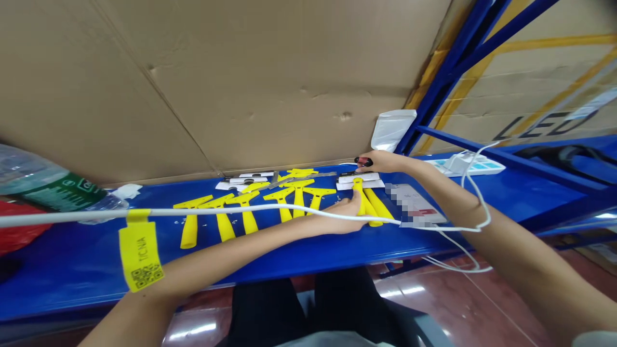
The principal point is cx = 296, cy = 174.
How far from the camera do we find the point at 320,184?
48.6 cm

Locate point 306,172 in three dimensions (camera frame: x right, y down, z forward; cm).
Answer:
(3.7, -0.9, 55.6)

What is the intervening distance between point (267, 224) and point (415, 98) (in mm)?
595

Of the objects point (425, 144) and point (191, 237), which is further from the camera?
point (425, 144)

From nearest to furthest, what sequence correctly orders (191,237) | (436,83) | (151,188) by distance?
(191,237) → (436,83) → (151,188)

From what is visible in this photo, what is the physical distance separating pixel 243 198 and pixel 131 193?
1.306 ft

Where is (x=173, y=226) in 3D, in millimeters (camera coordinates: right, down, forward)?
(-309, 173, 381)

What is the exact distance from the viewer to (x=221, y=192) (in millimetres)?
486

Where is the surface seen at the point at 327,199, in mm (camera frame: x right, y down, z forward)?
(90, 97, 436)

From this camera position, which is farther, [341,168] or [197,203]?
[341,168]

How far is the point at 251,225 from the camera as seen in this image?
0.363 meters

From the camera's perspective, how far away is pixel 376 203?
39.4cm

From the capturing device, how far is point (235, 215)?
40.9 centimetres

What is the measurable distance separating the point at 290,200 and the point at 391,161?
28.8 cm

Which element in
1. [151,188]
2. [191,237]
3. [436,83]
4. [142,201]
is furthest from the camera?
[151,188]

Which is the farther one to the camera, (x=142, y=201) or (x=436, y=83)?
(x=142, y=201)

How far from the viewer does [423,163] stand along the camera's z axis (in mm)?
335

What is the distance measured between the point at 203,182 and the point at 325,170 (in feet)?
1.450

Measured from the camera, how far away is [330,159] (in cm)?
58.4

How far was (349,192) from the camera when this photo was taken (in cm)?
45.8

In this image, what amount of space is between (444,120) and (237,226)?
75.5 centimetres

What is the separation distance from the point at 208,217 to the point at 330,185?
1.210 feet

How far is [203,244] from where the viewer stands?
1.104 feet
